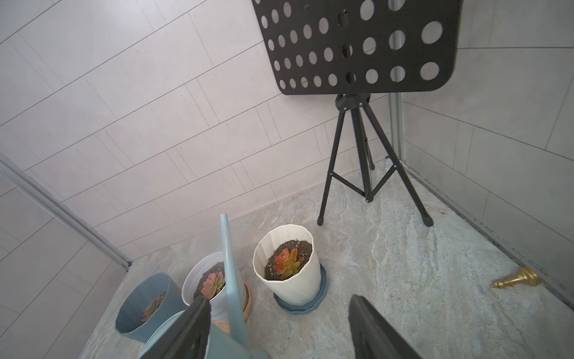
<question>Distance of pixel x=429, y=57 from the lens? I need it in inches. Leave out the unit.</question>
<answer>10.7</answer>
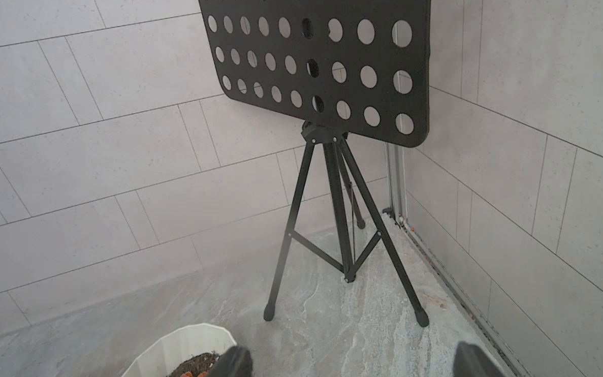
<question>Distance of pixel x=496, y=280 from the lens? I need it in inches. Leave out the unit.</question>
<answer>20.4</answer>
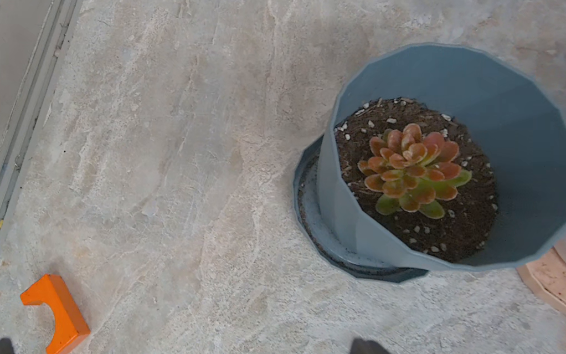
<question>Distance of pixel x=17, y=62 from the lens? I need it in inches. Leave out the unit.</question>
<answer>15.6</answer>
